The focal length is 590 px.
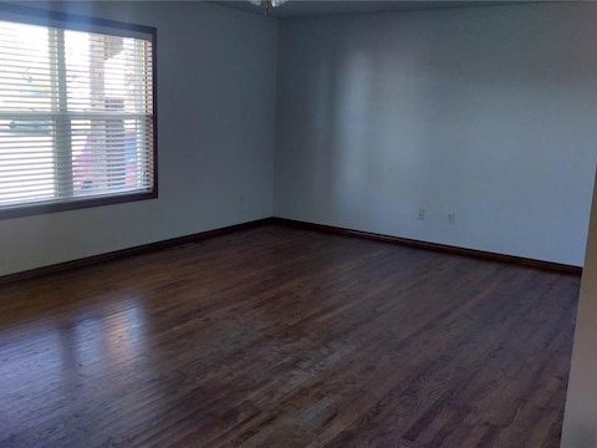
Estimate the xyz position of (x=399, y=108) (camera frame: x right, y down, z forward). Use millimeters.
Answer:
(1040, -1180, 6101)

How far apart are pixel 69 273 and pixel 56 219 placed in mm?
449

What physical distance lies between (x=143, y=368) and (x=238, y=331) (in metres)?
0.72

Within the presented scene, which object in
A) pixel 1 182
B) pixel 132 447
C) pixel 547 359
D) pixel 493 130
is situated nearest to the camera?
pixel 132 447

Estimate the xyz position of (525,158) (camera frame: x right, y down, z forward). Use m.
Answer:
(2.09, -0.60, 5.48)

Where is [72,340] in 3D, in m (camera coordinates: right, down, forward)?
(-1.34, 0.69, 3.50)

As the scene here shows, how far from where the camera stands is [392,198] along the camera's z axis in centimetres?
631

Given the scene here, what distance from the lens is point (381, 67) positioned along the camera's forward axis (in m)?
6.15

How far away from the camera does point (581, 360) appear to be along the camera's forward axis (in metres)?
2.01

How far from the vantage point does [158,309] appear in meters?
4.08

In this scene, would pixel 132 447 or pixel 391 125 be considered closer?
pixel 132 447

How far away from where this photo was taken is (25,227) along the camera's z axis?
458cm

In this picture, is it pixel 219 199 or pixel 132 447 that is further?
pixel 219 199

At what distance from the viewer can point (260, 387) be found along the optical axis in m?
2.99

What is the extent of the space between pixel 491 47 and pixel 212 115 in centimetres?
280

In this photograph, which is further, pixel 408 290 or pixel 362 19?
pixel 362 19

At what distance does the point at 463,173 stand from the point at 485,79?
914 mm

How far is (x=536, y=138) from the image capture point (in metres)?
5.40

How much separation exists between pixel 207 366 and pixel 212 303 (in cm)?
107

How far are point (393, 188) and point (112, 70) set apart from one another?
3.02 metres

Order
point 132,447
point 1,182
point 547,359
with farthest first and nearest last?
point 1,182
point 547,359
point 132,447

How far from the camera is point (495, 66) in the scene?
5.50 meters

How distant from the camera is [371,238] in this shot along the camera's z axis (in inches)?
255
